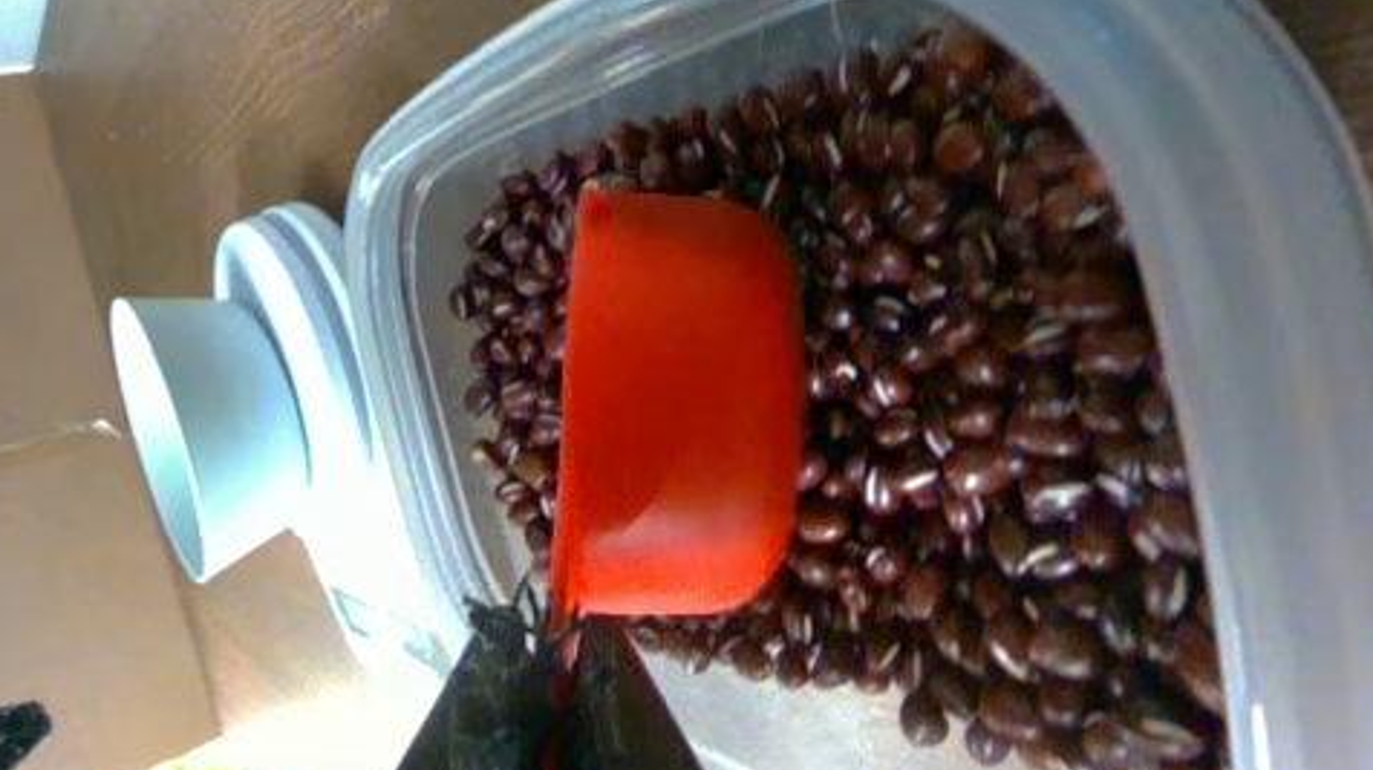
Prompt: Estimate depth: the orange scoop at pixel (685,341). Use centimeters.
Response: I'd say 11.1 cm.

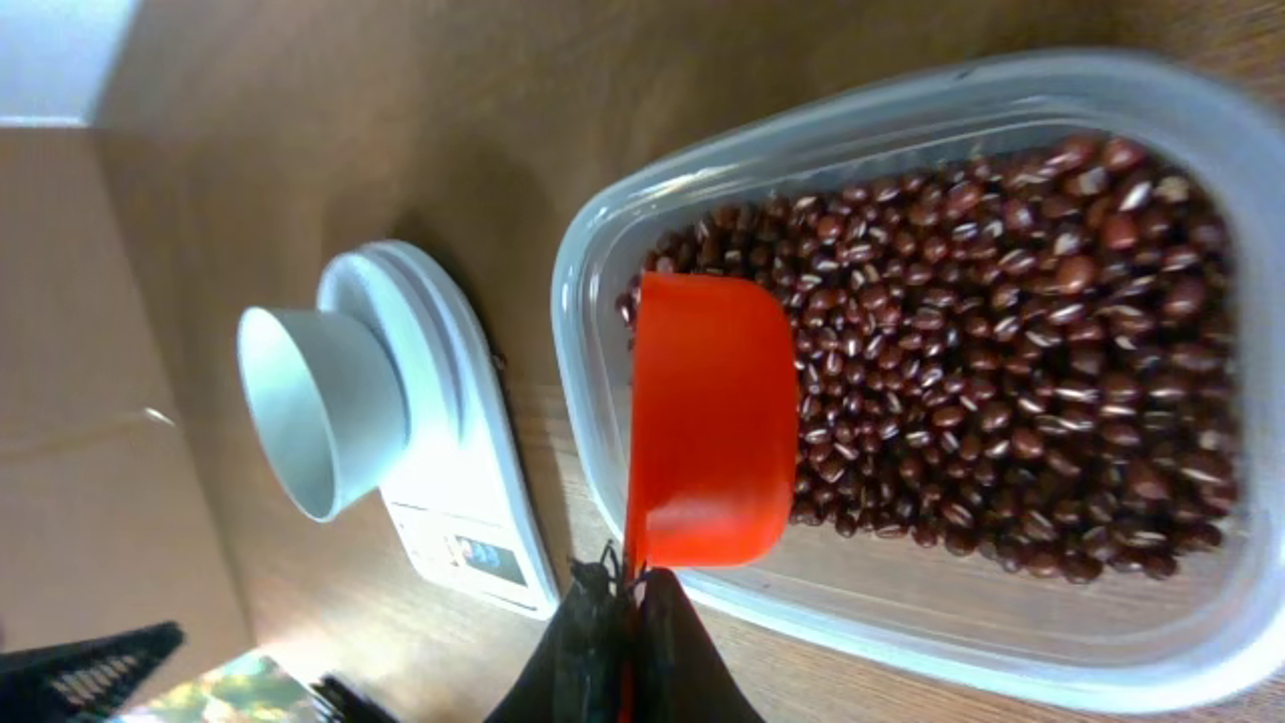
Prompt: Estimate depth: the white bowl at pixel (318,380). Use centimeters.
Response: I'd say 30.8 cm.

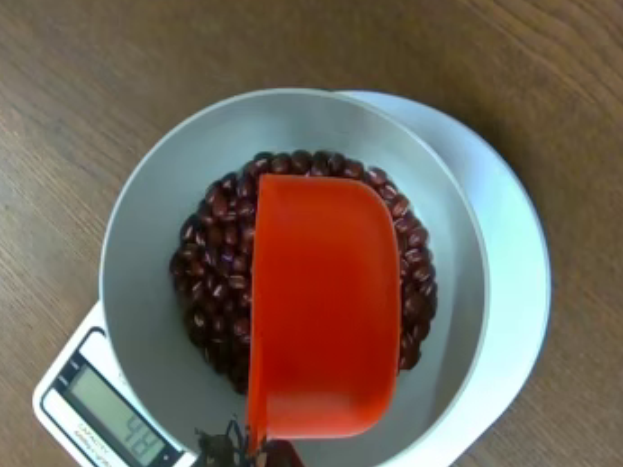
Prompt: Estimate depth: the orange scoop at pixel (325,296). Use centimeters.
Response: I'd say 11.1 cm.

